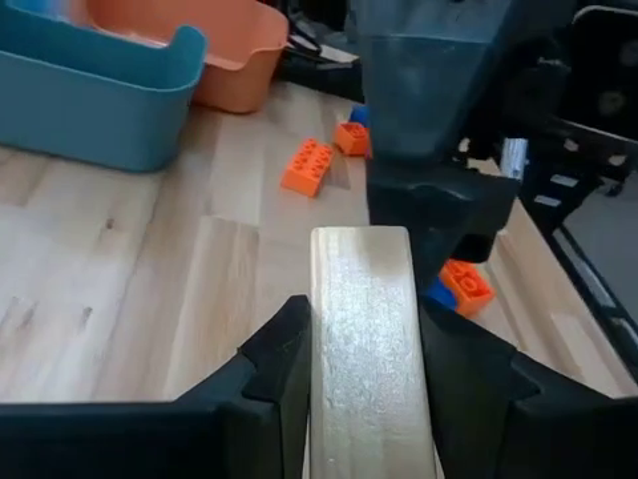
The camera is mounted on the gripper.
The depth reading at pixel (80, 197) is 30.2 cm.
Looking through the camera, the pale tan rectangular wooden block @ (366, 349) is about 9.1 cm away.
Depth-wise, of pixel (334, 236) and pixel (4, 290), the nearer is pixel (334, 236).
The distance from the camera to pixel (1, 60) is 25.6 cm.
